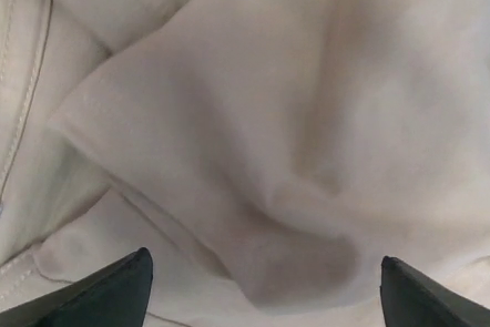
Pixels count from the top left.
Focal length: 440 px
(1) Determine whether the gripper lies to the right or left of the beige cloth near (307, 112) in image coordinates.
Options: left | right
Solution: left
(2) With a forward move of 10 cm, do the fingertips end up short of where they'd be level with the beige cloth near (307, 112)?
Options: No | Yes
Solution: No
